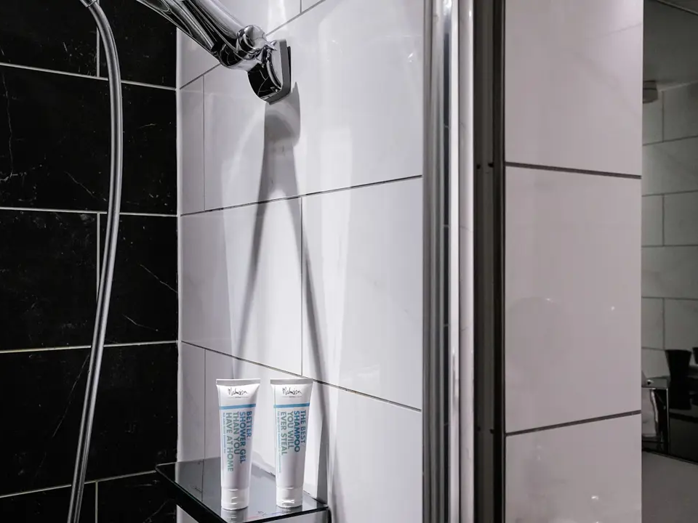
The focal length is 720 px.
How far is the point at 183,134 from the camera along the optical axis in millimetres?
1297

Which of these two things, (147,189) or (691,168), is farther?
(147,189)

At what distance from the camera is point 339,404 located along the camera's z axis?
82 centimetres

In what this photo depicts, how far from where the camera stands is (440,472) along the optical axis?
2.13 feet

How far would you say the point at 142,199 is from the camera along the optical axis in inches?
50.4

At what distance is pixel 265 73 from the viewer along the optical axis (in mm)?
933

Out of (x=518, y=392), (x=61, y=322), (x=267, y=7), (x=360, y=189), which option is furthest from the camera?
(x=61, y=322)

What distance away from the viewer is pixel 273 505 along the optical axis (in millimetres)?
828

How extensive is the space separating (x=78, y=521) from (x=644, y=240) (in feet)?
3.11

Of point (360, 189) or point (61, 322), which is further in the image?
point (61, 322)

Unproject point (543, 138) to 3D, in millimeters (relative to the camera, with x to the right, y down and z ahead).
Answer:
(177, -112, 649)

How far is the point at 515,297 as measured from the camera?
637mm

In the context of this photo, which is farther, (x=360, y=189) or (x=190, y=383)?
(x=190, y=383)

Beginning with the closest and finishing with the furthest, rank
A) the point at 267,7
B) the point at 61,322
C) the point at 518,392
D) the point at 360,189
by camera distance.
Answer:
1. the point at 518,392
2. the point at 360,189
3. the point at 267,7
4. the point at 61,322

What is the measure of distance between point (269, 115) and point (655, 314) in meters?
0.56

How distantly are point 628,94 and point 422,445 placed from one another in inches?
15.3

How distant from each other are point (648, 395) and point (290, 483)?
40cm

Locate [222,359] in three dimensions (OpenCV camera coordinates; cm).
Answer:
(-20, 15, 114)

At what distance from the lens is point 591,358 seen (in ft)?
2.18

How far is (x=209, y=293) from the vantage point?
3.94 ft

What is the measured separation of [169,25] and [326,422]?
83cm

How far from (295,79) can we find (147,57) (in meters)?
0.48

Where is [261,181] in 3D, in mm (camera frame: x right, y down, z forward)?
(-122, -111, 1014)
